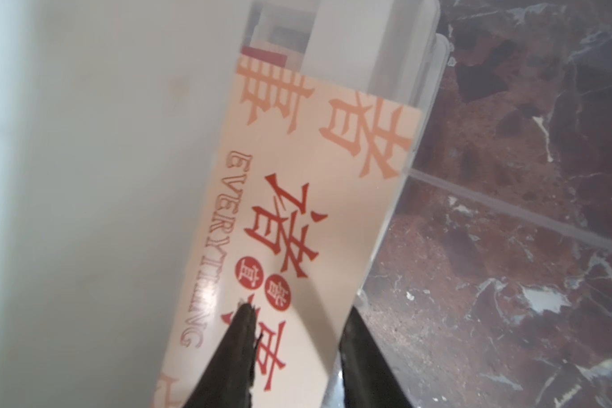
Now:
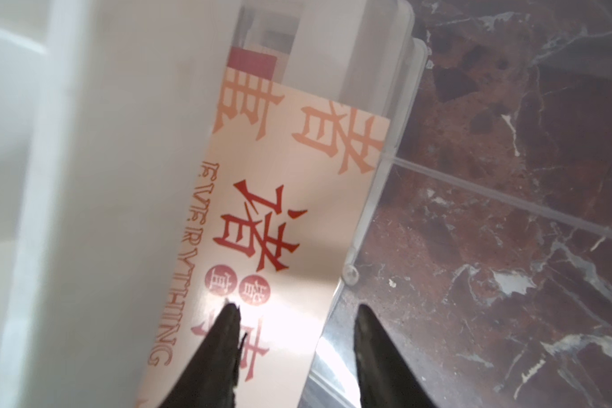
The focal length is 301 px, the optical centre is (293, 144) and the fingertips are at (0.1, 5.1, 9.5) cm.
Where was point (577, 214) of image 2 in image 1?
out of view
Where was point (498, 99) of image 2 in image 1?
[529, 100]
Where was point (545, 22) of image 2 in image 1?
[583, 14]
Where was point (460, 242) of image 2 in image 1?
[485, 254]
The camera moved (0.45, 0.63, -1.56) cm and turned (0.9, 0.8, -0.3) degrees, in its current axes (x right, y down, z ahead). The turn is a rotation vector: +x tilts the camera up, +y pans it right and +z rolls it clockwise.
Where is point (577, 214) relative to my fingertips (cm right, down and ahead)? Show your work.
Same point in image 1: out of view, so can't triangulate
Estimated depth ≈ 18.3 cm
Right of the camera ≈ 17.3 cm
Down from the camera ≈ 4.0 cm
Offset = (right, down, depth) − fingertips = (17.3, 4.0, 18.3) − (0.1, 5.1, 9.5) = (17.2, -1.1, 8.8) cm
Is that point where the fingertips would close? no
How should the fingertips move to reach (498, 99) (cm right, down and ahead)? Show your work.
Same point in image 1: (529, 100)
Lens distortion: small
With the camera's turn undone = (529, 100) rotated by (-0.9, -0.8, 0.3) degrees = (522, 106)
Disparity in x = 522 − 498 = 24 px
Pixels from centre = 522 − 293 = 229 px
Depth = (focal length × move right − pixels from centre × move ahead) ÷ disparity = (301 × 0.45 − 229 × (-1.56)) ÷ 24 = (135.45 − (-357.24)) ÷ 24 = 492.69 ÷ 24 = 20.5 cm
Right of the camera ≈ 14.0 cm
Down from the camera ≈ -2.9 cm
Offset = (right, down, depth) − fingertips = (14.0, -2.9, 20.5) − (0.1, 5.1, 9.5) = (13.9, -8.0, 11.0) cm
Is that point where the fingertips would close? no
